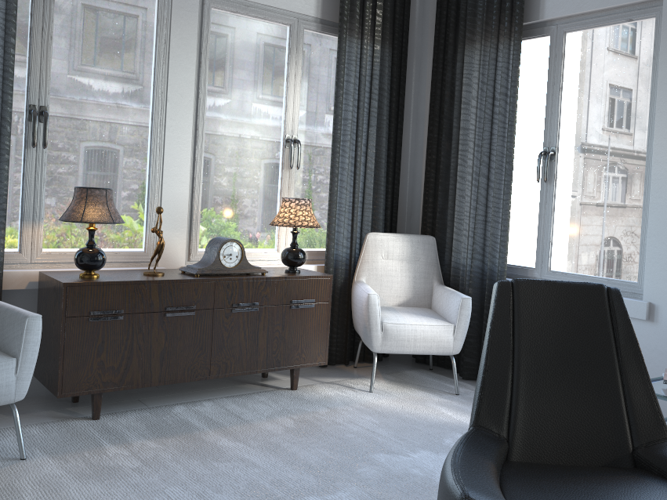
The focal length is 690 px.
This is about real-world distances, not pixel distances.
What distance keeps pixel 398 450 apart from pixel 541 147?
1970 mm

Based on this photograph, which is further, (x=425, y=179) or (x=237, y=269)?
(x=425, y=179)

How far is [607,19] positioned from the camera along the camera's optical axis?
3.57 meters

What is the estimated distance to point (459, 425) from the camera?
3284mm

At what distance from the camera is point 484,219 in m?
4.04

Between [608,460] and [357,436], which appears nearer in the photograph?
[608,460]

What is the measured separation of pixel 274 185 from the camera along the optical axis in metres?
4.04

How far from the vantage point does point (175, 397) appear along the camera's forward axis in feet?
11.3

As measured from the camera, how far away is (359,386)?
12.5 feet

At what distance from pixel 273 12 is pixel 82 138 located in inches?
51.8

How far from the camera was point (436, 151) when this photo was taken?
14.2 ft

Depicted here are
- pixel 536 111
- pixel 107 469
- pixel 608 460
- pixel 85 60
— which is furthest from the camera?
pixel 536 111

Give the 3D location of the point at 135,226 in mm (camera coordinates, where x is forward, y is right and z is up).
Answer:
(3555, -1015, 119)

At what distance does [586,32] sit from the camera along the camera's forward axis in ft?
12.1

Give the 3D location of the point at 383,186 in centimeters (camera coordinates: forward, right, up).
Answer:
(430, 31, 40)

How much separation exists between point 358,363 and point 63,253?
1917 mm

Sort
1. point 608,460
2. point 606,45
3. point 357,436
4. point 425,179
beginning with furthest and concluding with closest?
point 425,179 → point 606,45 → point 357,436 → point 608,460

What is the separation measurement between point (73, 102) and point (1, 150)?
1.51 feet

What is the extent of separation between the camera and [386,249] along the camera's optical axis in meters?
4.20

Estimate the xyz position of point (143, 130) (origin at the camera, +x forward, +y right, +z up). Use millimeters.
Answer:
(3523, -977, 613)

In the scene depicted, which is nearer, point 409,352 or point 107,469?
point 107,469

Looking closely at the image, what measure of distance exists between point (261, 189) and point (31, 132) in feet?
4.23

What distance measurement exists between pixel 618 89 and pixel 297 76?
176cm
